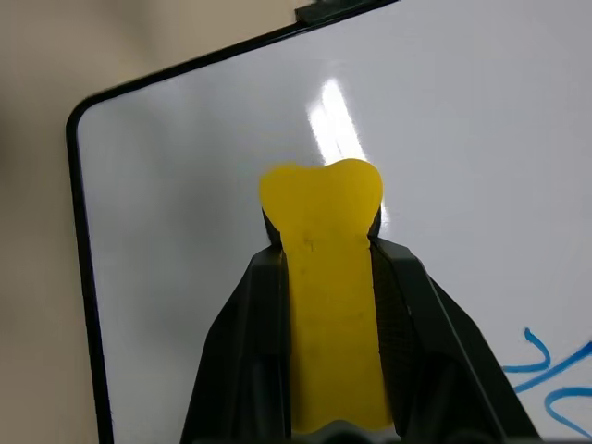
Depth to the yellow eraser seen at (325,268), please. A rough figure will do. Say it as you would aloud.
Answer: Eighty-six millimetres.
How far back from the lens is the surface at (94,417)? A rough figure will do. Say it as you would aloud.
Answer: One hundred sixteen millimetres.
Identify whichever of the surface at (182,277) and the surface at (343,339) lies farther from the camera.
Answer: The surface at (182,277).
